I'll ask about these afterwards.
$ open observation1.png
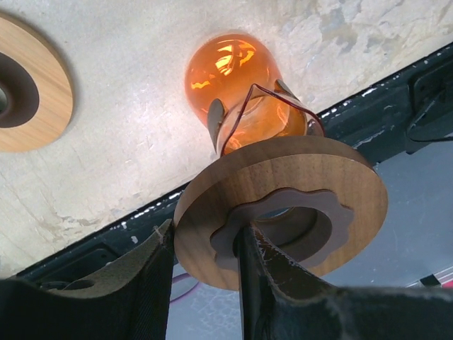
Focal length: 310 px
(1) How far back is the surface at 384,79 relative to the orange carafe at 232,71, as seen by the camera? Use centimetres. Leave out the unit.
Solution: 4.9
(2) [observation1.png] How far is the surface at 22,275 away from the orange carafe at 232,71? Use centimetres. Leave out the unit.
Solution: 37.5
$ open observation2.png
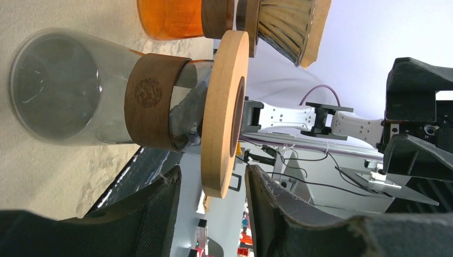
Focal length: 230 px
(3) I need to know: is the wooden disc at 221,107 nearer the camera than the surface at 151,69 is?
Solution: Yes.
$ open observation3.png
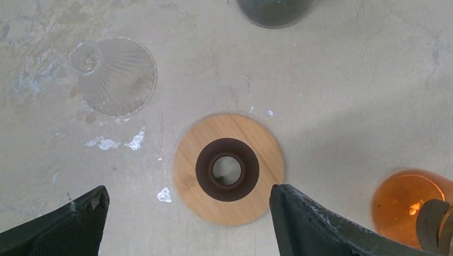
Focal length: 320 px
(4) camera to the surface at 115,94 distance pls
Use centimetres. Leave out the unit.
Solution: 37.1
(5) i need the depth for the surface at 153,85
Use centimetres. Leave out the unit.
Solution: 36.9
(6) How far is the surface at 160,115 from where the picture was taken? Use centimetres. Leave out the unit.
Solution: 36.7
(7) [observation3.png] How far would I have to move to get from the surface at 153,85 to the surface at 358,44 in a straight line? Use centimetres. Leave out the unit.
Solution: 23.4
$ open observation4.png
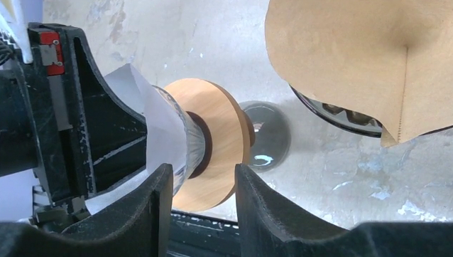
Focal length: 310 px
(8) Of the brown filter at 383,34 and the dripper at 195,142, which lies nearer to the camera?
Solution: brown filter
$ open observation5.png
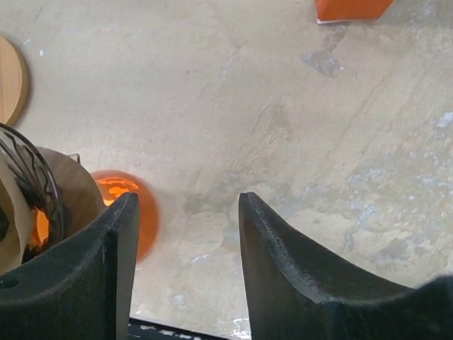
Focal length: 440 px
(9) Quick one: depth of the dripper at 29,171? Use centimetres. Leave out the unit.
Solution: 23.3
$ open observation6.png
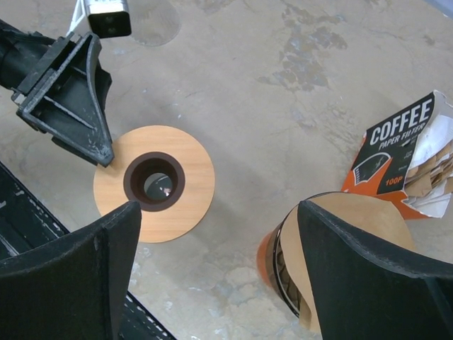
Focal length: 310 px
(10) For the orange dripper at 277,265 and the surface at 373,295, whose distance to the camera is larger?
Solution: orange dripper at 277,265
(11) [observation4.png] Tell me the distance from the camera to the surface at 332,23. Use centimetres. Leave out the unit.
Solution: 17.3
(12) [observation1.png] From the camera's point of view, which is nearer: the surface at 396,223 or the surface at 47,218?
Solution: surface at 47,218
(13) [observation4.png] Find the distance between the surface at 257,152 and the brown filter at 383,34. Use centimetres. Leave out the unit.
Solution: 22.7
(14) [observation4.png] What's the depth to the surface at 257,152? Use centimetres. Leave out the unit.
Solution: 39.3
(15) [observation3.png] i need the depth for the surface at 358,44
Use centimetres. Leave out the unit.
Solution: 36.2
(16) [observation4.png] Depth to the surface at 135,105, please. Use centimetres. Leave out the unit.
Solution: 19.9
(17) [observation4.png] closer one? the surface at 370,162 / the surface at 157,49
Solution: surface at 370,162
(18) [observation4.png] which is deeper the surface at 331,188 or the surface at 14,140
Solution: surface at 331,188
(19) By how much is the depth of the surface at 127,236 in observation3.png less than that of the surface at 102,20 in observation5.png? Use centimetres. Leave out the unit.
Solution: 5.8
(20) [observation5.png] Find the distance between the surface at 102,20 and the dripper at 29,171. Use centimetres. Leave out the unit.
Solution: 23.6
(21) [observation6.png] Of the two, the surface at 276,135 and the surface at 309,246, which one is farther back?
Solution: surface at 276,135
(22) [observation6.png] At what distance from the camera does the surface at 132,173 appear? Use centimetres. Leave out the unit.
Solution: 30.4
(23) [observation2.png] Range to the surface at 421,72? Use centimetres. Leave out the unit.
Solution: 24.4
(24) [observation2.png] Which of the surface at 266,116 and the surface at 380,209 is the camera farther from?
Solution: surface at 380,209
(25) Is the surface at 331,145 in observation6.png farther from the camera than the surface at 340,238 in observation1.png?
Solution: Yes.
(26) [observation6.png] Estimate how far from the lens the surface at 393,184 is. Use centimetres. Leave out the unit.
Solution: 33.3
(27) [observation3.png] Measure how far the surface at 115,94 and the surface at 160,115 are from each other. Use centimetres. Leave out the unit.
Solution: 6.0
